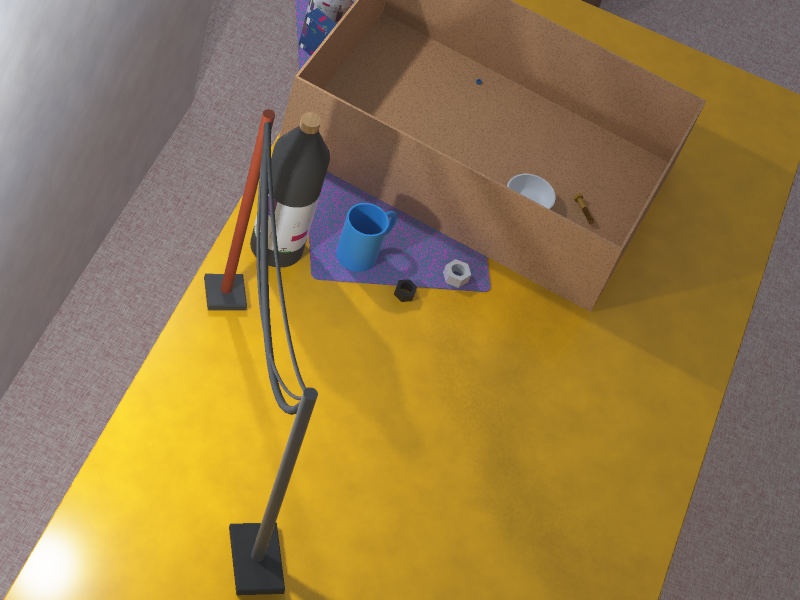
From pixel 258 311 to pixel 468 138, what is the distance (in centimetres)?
55.5

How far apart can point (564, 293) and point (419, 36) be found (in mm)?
602

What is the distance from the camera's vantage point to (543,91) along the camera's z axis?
340.7cm

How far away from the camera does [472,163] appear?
3281mm

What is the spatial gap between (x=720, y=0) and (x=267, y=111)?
2.411 m

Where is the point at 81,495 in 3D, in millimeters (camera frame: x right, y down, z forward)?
(-460, 282, 2735)

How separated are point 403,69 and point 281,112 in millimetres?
914

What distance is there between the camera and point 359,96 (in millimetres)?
3317

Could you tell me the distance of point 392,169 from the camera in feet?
10.255

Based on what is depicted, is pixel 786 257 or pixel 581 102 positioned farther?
pixel 786 257

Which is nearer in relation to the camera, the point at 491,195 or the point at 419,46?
the point at 491,195

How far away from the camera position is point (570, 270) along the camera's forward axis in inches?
121.97

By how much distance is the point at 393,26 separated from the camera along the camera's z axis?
343.9cm

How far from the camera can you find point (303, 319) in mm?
3009

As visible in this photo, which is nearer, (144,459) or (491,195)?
(144,459)

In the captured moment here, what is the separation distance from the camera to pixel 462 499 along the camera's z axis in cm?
287.3

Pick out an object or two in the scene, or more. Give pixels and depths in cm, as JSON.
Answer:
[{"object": "nut", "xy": [456, 278], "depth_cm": 309.8}, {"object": "mug", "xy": [363, 236], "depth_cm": 301.5}]

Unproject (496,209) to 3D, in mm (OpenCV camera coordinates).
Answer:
(157, -147, 3079)
